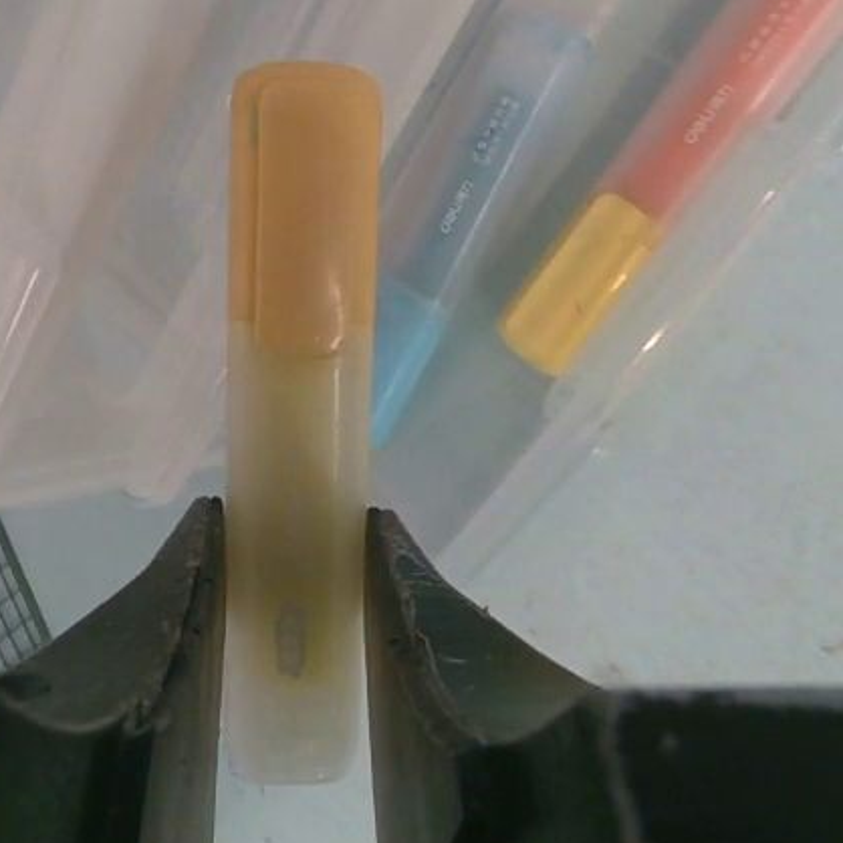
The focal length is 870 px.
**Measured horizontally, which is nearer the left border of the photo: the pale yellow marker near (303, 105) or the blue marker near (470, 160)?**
The pale yellow marker.

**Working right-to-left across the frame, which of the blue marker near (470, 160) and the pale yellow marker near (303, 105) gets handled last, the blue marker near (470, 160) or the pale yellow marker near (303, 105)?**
The pale yellow marker.

